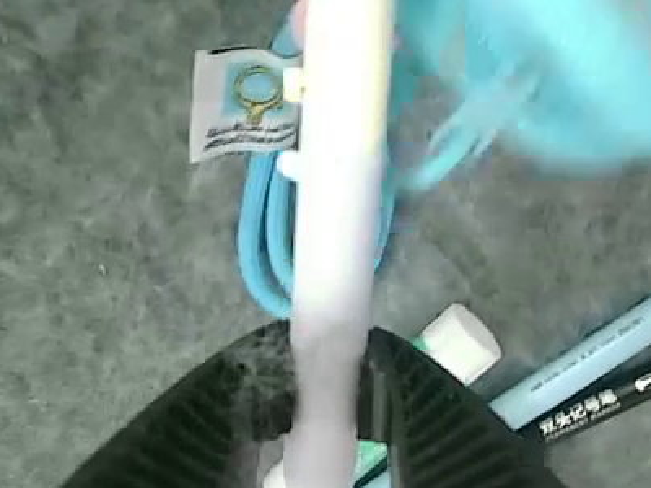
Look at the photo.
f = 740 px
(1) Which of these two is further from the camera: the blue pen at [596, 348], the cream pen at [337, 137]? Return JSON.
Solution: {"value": "blue pen"}
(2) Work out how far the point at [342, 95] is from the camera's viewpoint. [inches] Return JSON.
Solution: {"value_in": 4.1}
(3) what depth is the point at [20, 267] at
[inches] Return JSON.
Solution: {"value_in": 8.5}
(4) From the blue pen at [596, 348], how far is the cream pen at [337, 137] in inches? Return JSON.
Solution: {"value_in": 5.6}
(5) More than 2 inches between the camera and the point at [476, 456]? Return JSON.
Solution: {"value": true}
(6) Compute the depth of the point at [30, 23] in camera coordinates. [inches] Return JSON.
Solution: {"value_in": 7.5}
